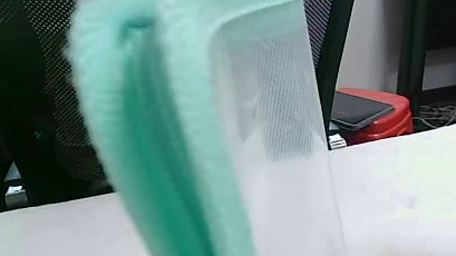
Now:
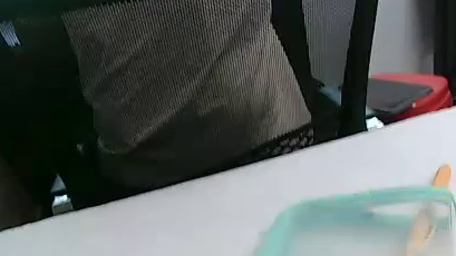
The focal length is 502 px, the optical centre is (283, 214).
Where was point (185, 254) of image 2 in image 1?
out of view
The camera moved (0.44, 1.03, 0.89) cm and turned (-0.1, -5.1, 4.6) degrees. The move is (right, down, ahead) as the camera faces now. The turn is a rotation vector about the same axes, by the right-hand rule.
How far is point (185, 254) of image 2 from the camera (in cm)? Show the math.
Same point in image 1: out of view, so can't triangulate
Estimated depth ≈ 38.5 cm
